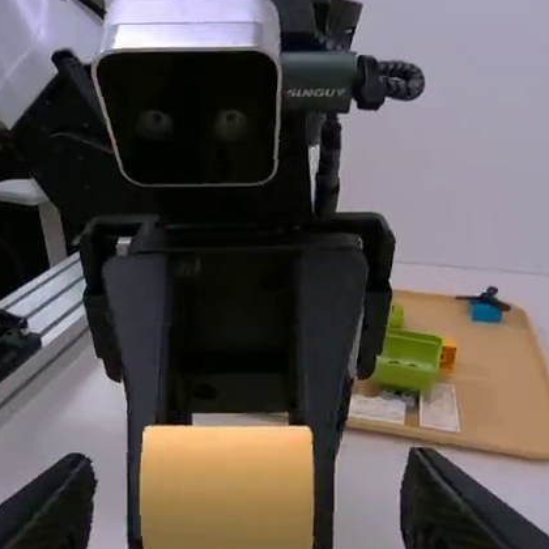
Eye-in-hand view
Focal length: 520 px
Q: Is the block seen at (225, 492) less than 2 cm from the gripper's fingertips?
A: Yes.
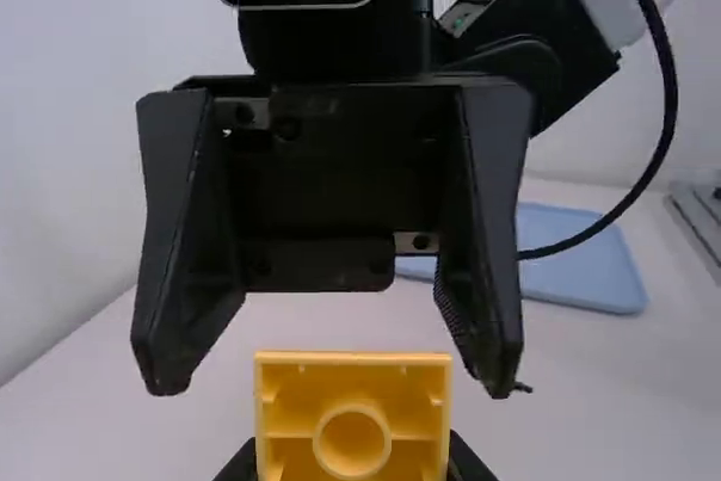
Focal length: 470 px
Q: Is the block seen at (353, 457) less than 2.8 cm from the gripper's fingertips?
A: Yes.
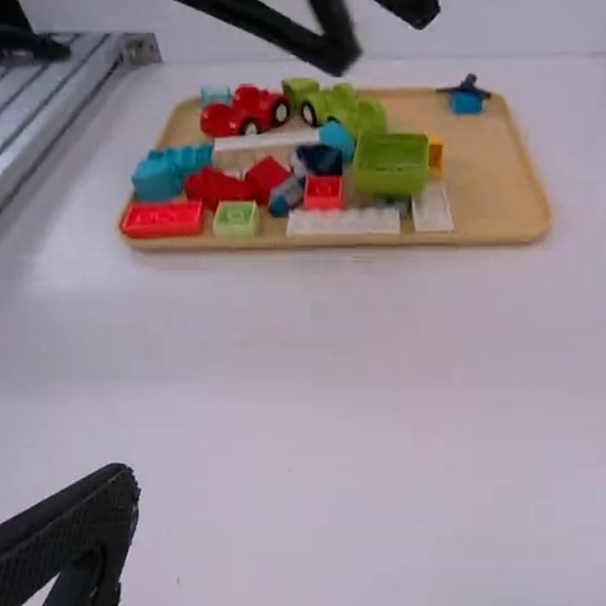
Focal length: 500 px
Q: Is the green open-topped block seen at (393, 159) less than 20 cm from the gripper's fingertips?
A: No.
